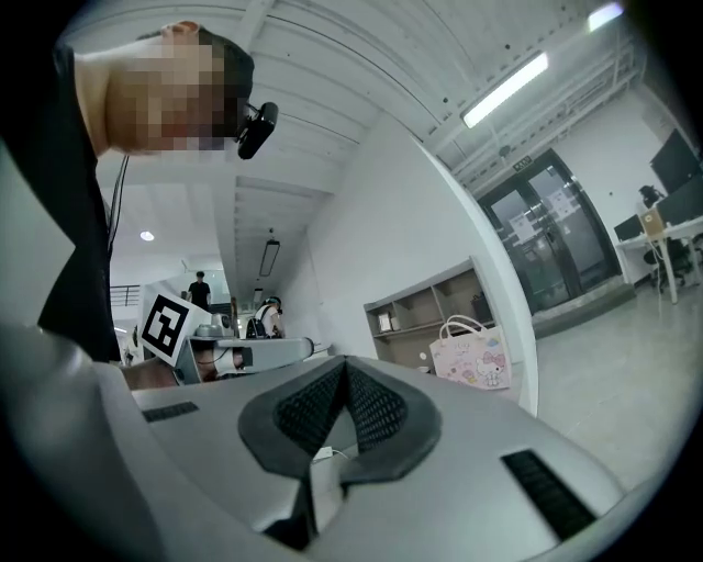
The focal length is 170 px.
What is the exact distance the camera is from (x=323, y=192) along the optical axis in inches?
81.71

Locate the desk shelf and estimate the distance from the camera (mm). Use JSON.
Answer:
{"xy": [431, 312], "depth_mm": 999}

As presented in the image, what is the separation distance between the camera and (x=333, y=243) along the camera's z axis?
6.414 ft

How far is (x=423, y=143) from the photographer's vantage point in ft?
5.284

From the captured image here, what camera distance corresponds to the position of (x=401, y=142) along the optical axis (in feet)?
3.654

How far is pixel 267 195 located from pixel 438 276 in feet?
6.899

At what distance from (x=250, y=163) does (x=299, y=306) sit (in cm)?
231.2

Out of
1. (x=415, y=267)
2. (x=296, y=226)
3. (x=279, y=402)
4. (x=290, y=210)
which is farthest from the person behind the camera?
(x=296, y=226)

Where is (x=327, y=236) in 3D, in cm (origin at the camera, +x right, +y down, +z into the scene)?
(-30.8, -50.0, 205.8)

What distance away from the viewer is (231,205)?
1.494 meters

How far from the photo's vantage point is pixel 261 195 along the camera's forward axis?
5.953 feet

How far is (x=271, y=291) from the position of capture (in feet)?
14.545

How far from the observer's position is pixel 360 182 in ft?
5.010

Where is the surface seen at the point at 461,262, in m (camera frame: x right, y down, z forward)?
(0.565, -0.067, 0.762)

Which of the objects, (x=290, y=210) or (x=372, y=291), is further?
(x=290, y=210)

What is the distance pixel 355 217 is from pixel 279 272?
8.796 ft

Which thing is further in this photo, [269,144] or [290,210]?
[290,210]

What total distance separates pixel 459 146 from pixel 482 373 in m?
2.606
